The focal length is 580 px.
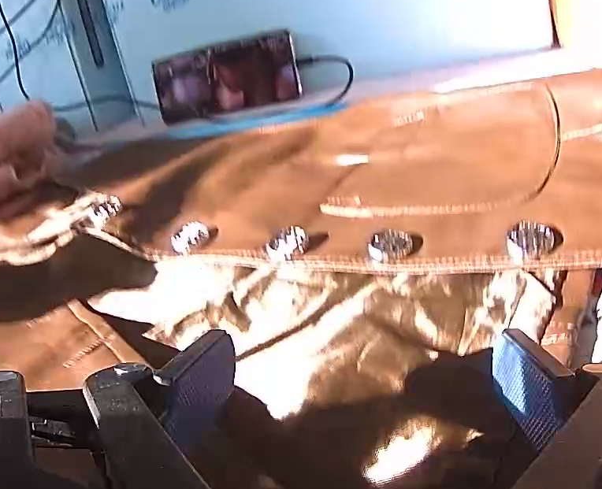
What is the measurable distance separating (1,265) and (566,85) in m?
0.376

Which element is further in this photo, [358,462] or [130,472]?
[358,462]

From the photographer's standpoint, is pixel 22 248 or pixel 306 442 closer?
pixel 306 442

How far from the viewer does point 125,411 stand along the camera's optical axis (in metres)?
0.084

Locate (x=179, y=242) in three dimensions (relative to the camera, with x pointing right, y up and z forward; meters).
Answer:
(-0.065, 0.000, 0.312)

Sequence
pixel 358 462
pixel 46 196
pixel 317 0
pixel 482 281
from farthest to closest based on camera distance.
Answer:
pixel 317 0 → pixel 46 196 → pixel 482 281 → pixel 358 462

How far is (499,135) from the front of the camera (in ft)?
1.053

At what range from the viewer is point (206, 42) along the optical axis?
595 millimetres

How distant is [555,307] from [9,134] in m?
0.485

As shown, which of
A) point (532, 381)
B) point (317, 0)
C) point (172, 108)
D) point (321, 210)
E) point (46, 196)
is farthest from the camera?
point (172, 108)

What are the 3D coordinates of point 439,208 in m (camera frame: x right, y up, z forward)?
(0.067, 0.017, 0.279)

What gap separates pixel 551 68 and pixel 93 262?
427 mm

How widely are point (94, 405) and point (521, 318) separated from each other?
0.155m

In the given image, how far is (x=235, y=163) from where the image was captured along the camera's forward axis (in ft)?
1.340

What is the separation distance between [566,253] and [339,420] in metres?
0.111

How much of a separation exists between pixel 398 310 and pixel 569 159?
134mm

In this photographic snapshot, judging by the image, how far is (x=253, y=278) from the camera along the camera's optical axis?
0.879 ft

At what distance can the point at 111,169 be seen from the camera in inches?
18.88

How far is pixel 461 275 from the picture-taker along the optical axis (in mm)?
228

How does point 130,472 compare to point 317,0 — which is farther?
point 317,0

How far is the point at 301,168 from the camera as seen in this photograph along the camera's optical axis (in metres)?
0.373

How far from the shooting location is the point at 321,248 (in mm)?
276

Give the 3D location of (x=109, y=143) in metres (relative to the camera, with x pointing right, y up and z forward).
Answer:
(-0.212, 0.107, 0.617)
